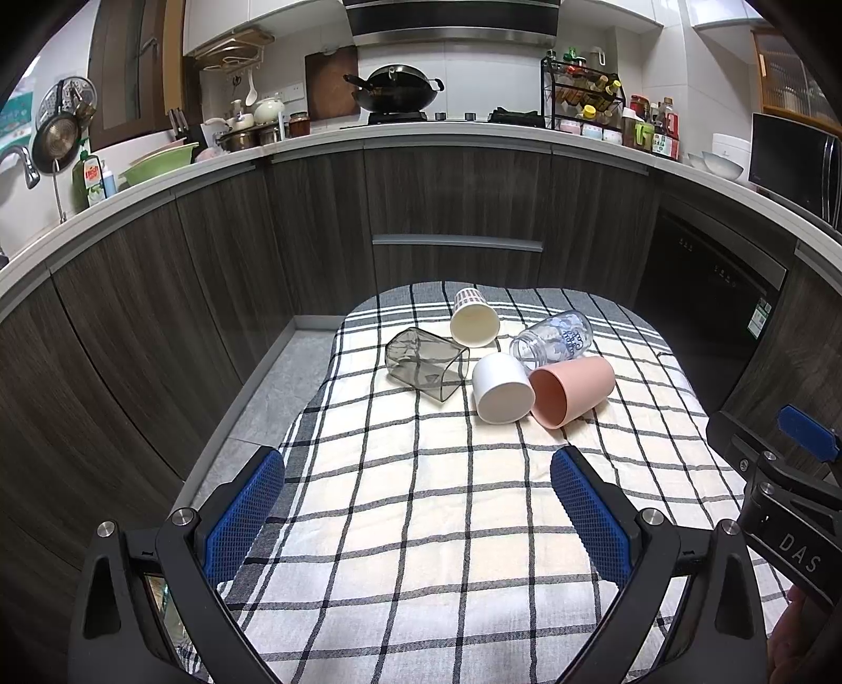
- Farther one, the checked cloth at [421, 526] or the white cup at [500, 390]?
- The white cup, it's more distant.
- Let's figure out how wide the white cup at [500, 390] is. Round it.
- 6 cm wide.
